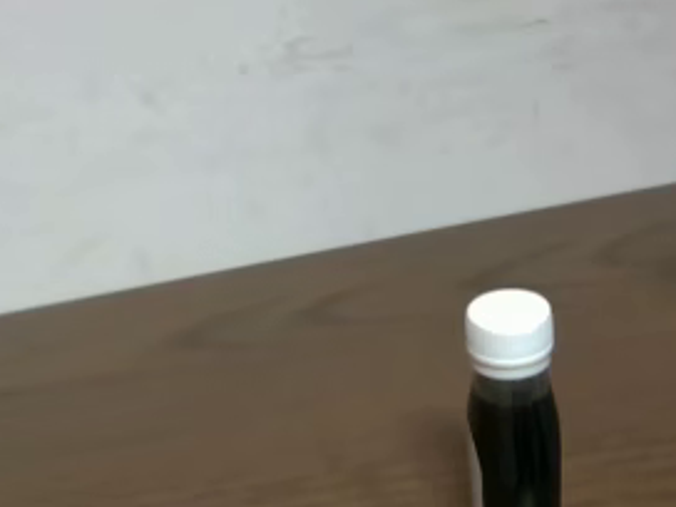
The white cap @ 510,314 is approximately 1.2 inches in width.
